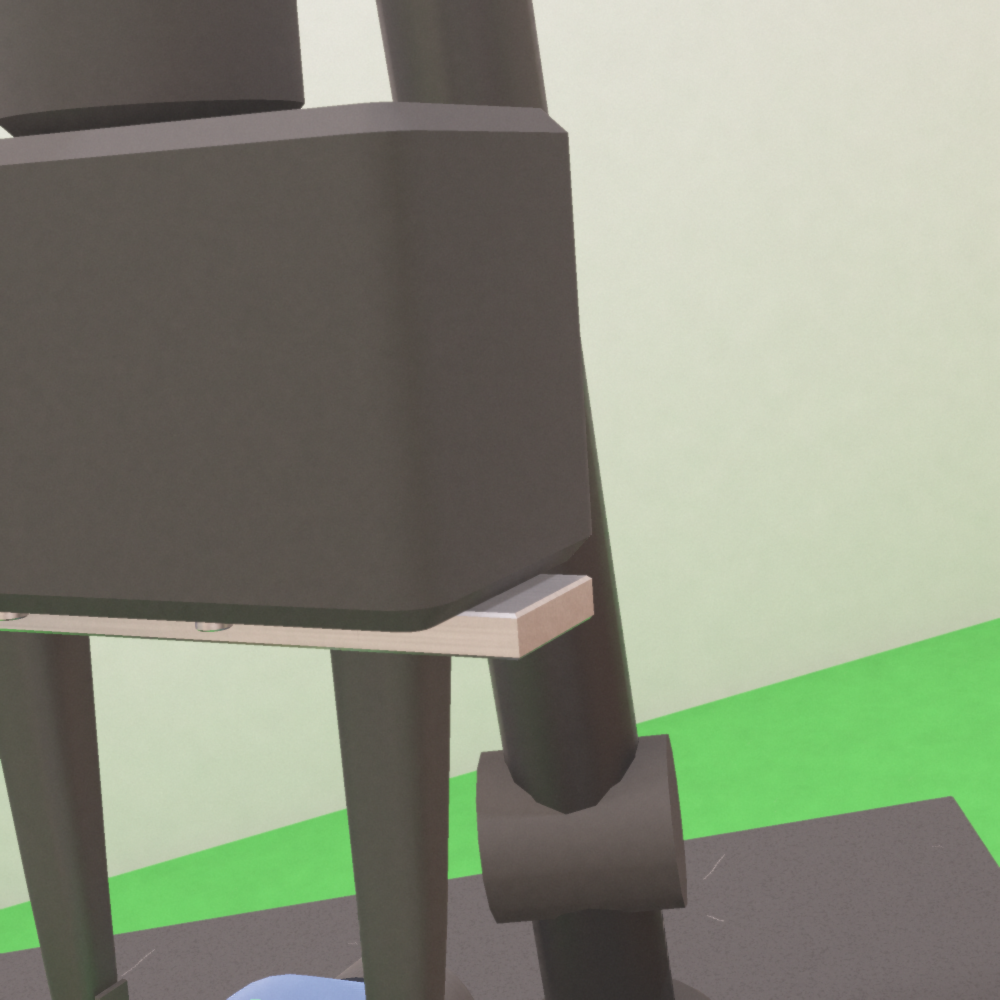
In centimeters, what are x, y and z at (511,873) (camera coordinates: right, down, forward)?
(0.5, 15.4, 74.4)

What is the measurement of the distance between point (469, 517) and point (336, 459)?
0.02 m

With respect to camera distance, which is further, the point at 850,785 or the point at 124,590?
the point at 850,785

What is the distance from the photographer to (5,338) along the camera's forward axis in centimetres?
23.3

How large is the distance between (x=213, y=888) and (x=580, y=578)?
250.6cm

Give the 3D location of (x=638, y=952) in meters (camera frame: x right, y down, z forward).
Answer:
(0.059, 0.192, 0.767)

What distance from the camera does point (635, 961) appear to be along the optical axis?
767 mm

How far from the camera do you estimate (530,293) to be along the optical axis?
0.773 ft

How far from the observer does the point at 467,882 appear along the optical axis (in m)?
1.02

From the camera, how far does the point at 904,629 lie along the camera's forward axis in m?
3.08

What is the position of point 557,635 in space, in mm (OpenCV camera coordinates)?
(7, 18, 235)

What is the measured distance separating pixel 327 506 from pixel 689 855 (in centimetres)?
82.9

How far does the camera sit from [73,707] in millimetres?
273

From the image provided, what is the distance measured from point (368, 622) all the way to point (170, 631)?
0.04 m

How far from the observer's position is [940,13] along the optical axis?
111.22 inches

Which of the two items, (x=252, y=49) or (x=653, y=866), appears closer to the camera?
(x=252, y=49)

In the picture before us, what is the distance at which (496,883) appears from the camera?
746 mm

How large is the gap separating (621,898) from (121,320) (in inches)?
22.16

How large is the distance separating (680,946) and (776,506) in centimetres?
206.3

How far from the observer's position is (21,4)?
230 mm

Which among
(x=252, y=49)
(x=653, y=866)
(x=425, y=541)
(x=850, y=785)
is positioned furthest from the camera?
(x=850, y=785)

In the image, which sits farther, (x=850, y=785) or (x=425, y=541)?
(x=850, y=785)

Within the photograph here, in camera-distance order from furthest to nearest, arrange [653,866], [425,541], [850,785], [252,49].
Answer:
[850,785] > [653,866] > [252,49] > [425,541]
